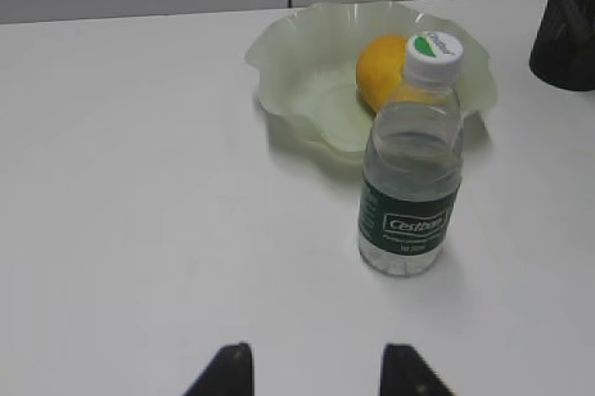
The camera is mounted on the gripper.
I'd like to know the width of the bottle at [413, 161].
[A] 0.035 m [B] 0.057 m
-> B
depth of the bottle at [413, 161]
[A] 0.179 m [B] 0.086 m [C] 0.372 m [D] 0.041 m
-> C
